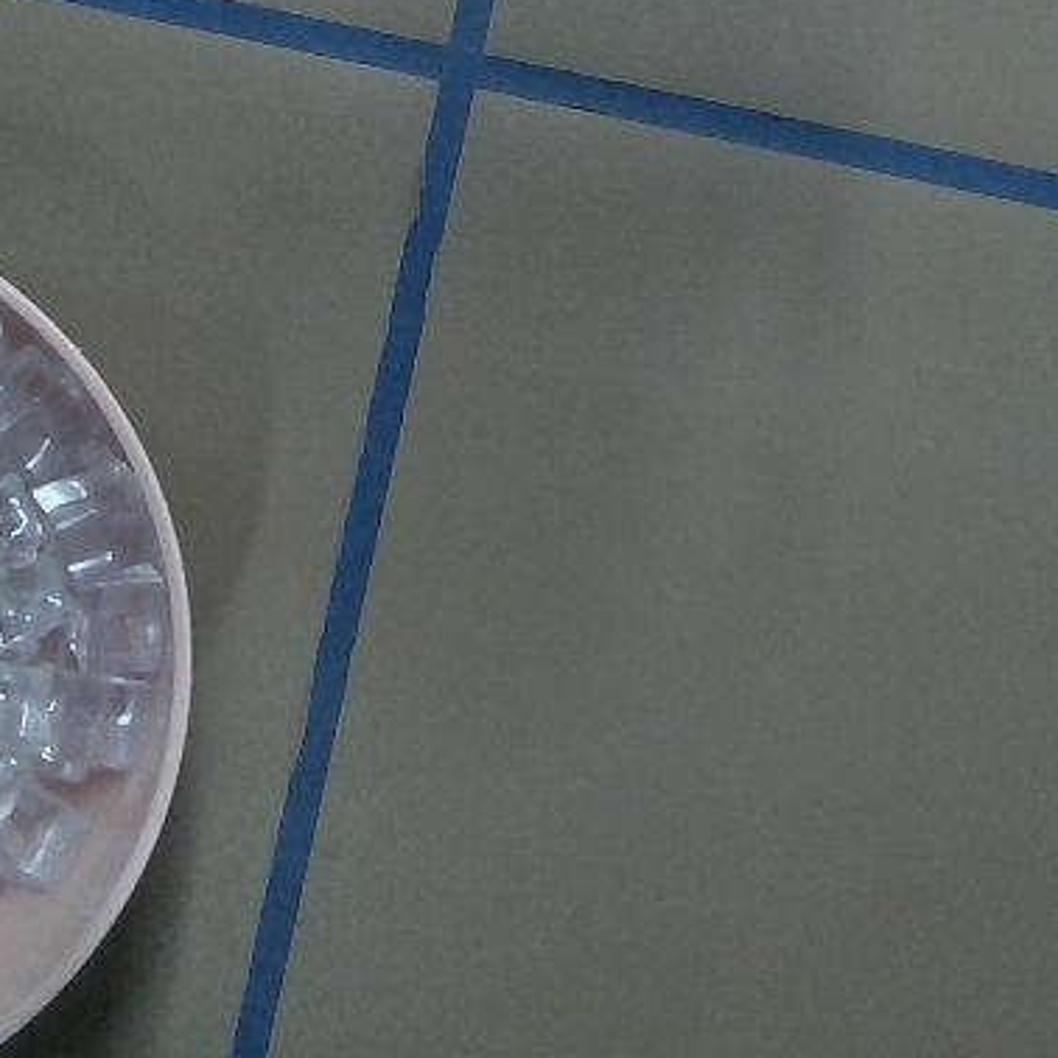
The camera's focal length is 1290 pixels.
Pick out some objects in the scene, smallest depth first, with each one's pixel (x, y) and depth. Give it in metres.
clear plastic cube: [127, 625], 0.313 m
clear plastic cube: [96, 723], 0.319 m

